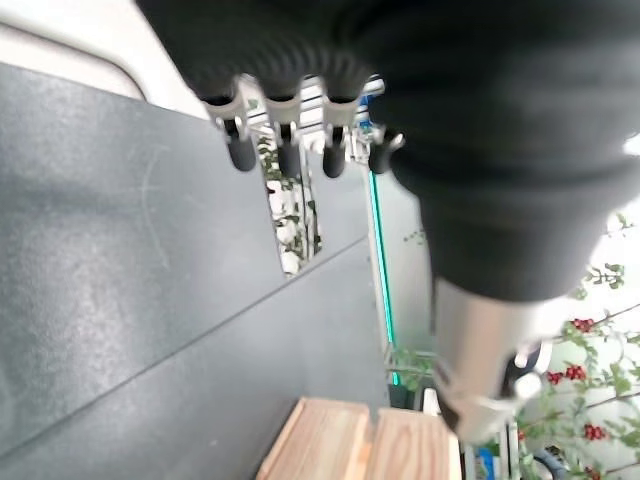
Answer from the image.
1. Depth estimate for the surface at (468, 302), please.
Roughly 7.2 cm.
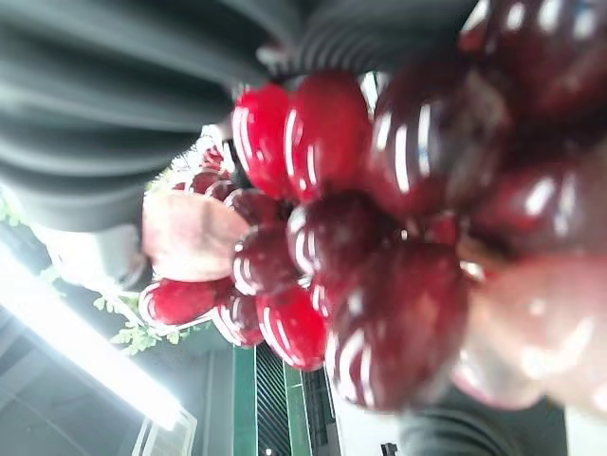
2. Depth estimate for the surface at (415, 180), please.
Roughly 6.8 cm.
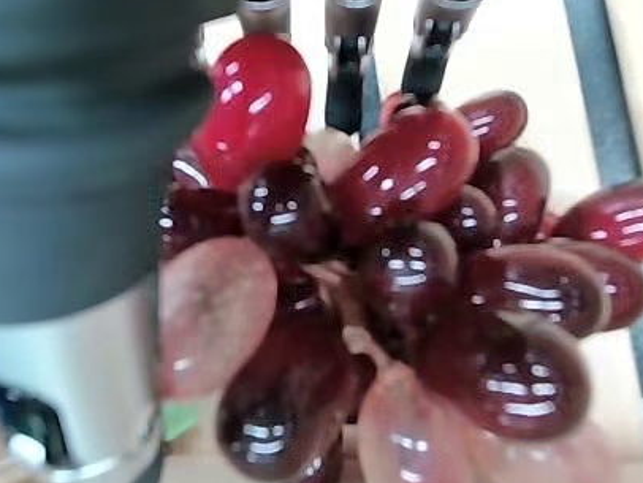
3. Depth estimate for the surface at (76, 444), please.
Roughly 6.9 cm.
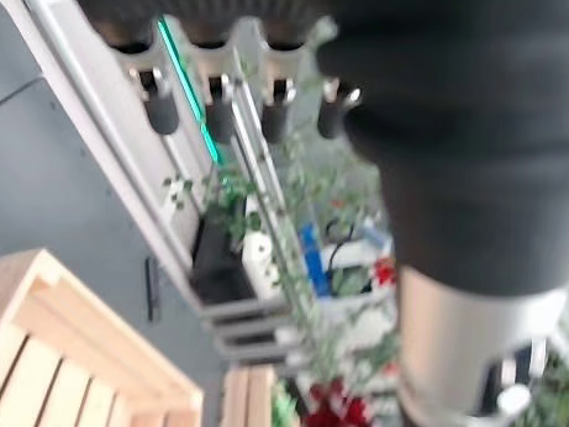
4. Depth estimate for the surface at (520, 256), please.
Roughly 7.3 cm.
